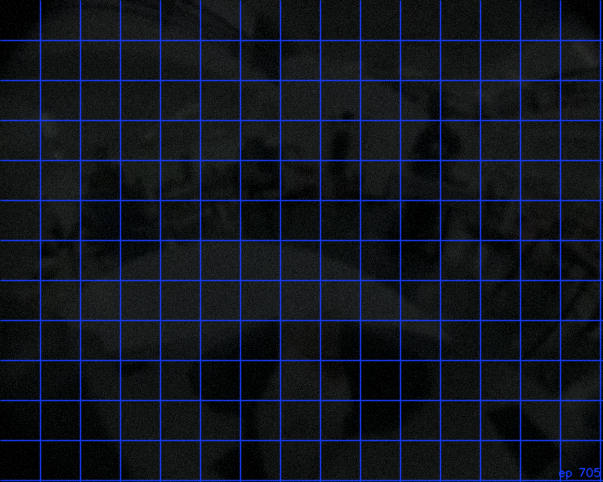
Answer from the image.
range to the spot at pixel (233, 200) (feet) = 10
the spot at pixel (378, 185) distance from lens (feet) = 11
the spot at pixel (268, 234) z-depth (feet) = 6
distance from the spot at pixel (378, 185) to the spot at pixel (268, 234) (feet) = 10
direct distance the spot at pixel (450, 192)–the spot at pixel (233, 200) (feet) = 12
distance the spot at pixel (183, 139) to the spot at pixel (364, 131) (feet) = 19
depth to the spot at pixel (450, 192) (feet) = 3
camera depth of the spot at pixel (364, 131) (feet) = 10
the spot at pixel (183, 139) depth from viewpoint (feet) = 13
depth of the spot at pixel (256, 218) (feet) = 7
